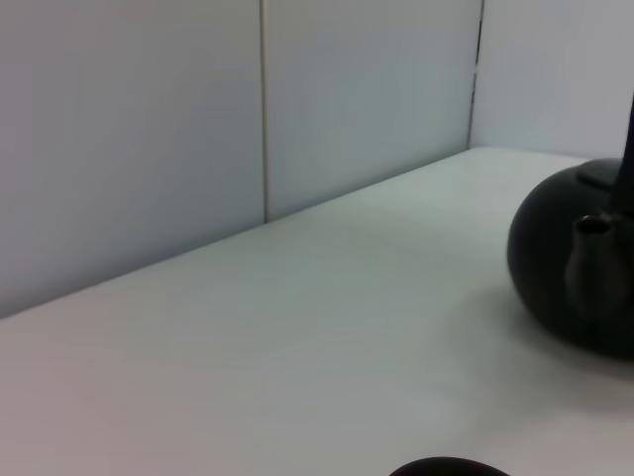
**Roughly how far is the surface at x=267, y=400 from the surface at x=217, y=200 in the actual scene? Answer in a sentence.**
A straight line from the surface at x=267, y=400 to the surface at x=217, y=200 would be 8.9 inches long.

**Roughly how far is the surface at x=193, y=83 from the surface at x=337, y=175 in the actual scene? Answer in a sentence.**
A straight line from the surface at x=193, y=83 to the surface at x=337, y=175 would be 7.9 inches long.

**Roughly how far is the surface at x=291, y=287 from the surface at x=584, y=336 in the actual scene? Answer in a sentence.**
A straight line from the surface at x=291, y=287 to the surface at x=584, y=336 would be 7.1 inches long.

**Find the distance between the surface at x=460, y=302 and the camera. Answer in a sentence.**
The distance between the lens and the surface at x=460, y=302 is 15.0 inches.

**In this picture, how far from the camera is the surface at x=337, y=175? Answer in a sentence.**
From the lens, the surface at x=337, y=175 is about 23.4 inches away.

